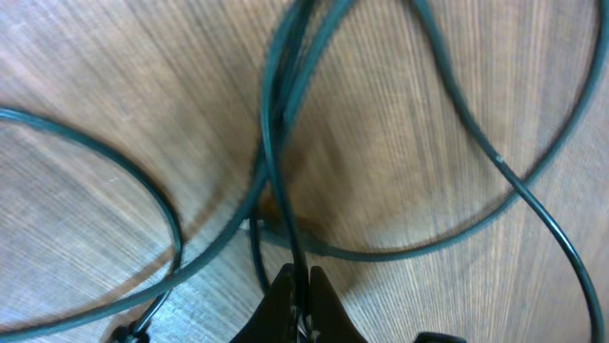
In the actual world, the surface at (x=343, y=150) is how far from the surface at (x=57, y=56)?
The distance of the surface at (x=343, y=150) from the surface at (x=57, y=56) is about 8.3 centimeters.
At what distance from the camera does the surface at (x=569, y=173) appear?
Along the camera's viewing axis, the surface at (x=569, y=173) is 15.6 centimeters out.
How far away does the surface at (x=312, y=293) sit from the point where this was shot?
The scene depth at the surface at (x=312, y=293) is 7.3 centimeters.
How far into the scene is the surface at (x=57, y=56), counting from the camera?
The surface at (x=57, y=56) sits 7.1 centimeters from the camera.
What's the depth of the surface at (x=547, y=160) in this frame?
The distance between the lens and the surface at (x=547, y=160) is 14.3 centimeters.
Which object has the greater depth, the surface at (x=51, y=74) or the surface at (x=343, y=150)?
Looking at the surface at (x=51, y=74) and the surface at (x=343, y=150), the one further back is the surface at (x=343, y=150).
Range to the surface at (x=442, y=318)?
The distance between the lens and the surface at (x=442, y=318) is 21.0 centimeters.
